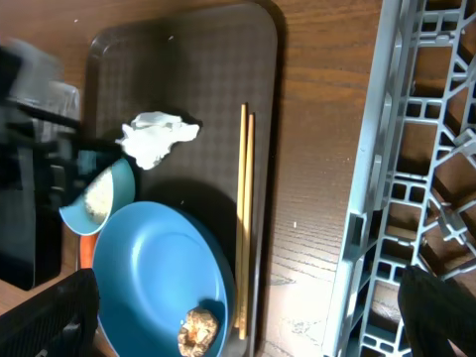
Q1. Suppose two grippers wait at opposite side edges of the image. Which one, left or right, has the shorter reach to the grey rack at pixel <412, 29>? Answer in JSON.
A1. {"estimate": "right"}

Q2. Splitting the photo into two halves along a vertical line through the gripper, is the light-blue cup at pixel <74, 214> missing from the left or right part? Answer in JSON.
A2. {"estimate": "right"}

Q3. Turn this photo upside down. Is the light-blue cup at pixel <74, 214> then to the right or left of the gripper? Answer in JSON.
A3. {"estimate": "right"}

